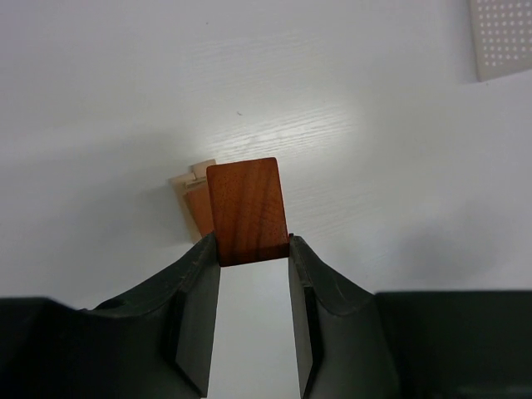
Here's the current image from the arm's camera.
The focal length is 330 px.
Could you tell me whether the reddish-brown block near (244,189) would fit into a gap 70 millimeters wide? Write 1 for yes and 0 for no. 1
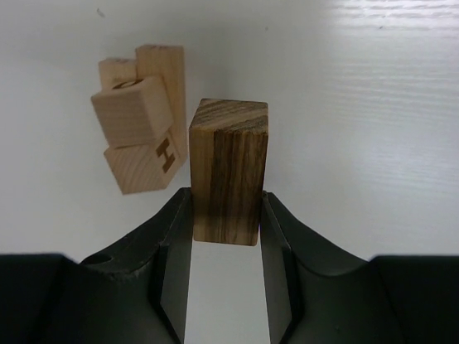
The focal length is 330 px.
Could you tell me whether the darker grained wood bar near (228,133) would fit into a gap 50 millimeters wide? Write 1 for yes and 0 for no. 1
